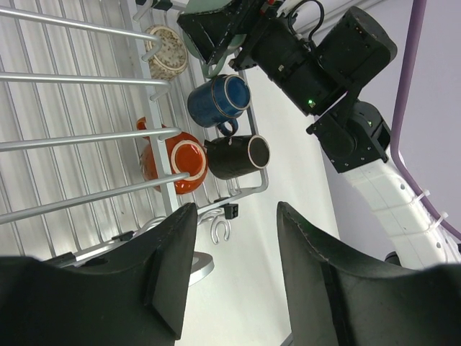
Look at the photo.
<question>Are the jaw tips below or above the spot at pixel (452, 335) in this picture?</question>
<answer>The jaw tips appear above the spot at pixel (452, 335) in the picture.</answer>
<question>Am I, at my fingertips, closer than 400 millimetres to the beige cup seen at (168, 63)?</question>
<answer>yes</answer>
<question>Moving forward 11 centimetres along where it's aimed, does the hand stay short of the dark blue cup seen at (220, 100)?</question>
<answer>yes</answer>
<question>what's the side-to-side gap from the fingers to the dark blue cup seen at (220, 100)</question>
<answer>Should be 2.2 centimetres to the left.</answer>
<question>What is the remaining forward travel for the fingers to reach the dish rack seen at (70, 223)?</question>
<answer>Estimated 8.5 centimetres.</answer>
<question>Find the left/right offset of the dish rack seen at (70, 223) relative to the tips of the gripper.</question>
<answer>About 19.7 centimetres to the left.</answer>
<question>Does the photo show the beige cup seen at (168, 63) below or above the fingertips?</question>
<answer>In the photo, the beige cup seen at (168, 63) is above the fingertips.</answer>
